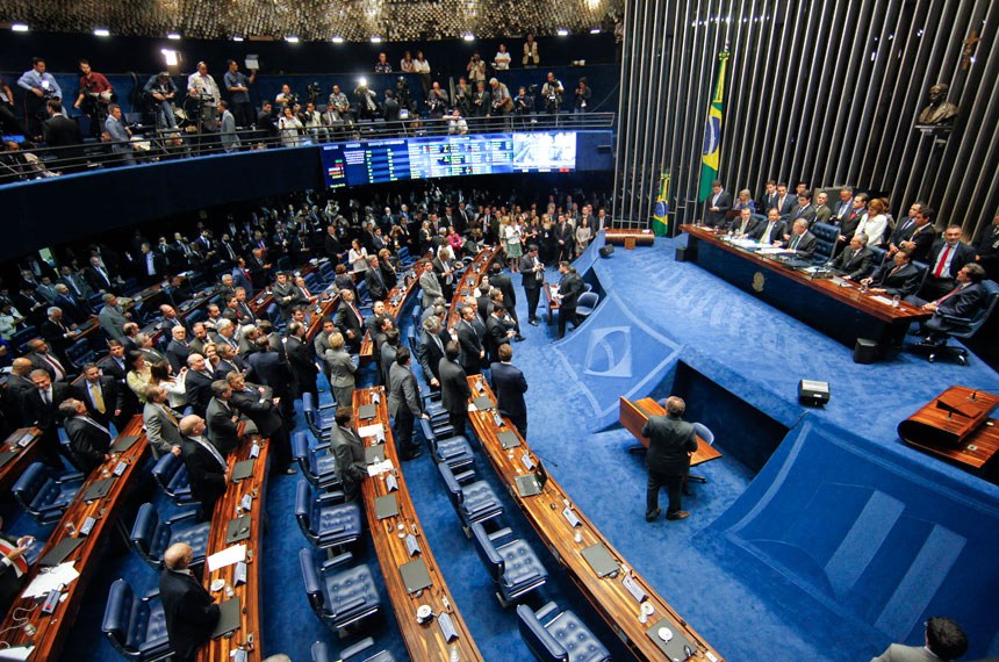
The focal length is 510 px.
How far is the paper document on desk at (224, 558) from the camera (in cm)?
444.9
